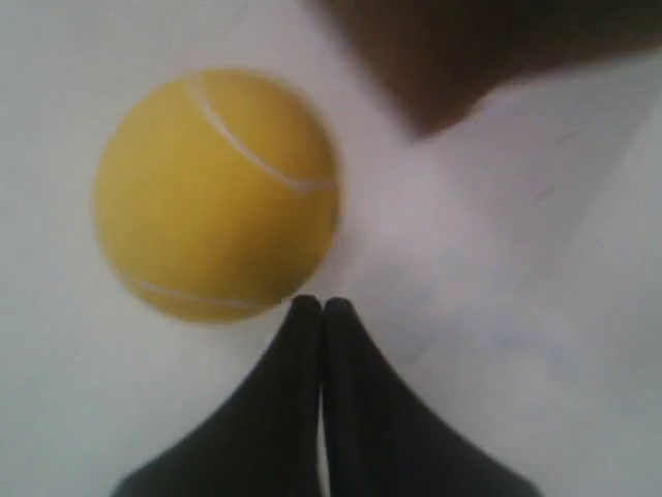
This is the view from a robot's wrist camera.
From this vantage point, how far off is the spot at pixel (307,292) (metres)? 0.188 m
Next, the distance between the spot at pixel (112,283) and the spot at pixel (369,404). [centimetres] 11.2 cm
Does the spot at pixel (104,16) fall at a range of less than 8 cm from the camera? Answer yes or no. no
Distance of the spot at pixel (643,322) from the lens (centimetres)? 24.9 cm
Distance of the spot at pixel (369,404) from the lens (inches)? 3.3 in
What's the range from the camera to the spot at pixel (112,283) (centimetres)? 16.4 cm
